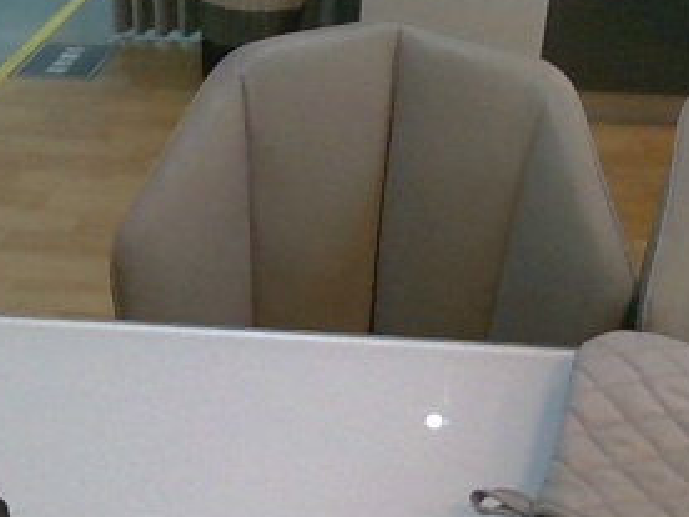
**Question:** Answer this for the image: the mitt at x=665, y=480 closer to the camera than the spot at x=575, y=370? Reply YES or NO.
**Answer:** YES

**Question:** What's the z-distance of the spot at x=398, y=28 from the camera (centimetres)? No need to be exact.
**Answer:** 91 cm

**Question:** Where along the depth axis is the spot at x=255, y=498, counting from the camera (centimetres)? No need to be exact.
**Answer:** 61 cm

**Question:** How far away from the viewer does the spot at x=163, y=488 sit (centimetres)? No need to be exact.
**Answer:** 62 cm

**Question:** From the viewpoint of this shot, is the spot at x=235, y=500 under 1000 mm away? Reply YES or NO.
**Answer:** YES

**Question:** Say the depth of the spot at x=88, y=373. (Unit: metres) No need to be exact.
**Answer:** 0.73 m

